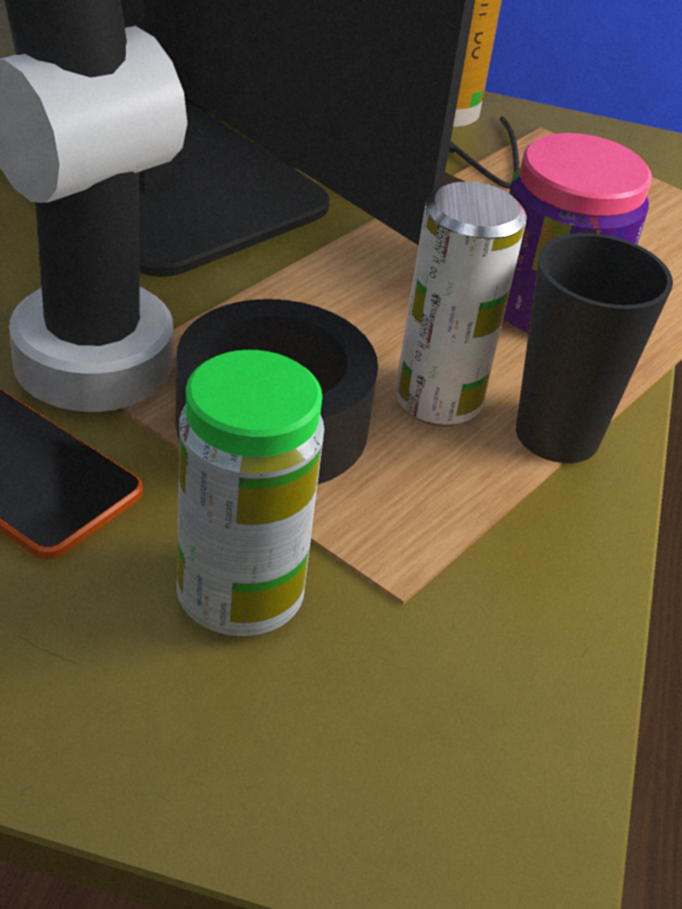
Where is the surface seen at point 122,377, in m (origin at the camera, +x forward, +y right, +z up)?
(0.674, -0.120, 0.042)

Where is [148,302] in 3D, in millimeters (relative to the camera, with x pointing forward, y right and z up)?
(713, -112, 89)

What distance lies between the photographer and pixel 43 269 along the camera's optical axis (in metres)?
0.658

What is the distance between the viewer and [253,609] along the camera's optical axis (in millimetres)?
565

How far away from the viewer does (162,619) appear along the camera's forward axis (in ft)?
1.925

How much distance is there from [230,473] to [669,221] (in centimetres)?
53.4

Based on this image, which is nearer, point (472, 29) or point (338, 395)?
point (338, 395)

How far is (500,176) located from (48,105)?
1.510 feet

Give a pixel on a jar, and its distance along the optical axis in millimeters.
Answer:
[247, 490], 513 millimeters

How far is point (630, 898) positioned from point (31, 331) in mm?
1003

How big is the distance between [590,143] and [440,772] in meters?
0.418

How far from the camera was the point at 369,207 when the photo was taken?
2.386ft

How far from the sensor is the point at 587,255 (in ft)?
2.200

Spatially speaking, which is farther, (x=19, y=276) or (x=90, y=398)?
(x=19, y=276)

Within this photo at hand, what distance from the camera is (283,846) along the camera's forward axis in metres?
0.504

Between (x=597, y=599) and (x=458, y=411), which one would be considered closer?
(x=597, y=599)

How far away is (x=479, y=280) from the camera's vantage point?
0.640 m

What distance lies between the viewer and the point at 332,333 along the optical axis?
687 millimetres
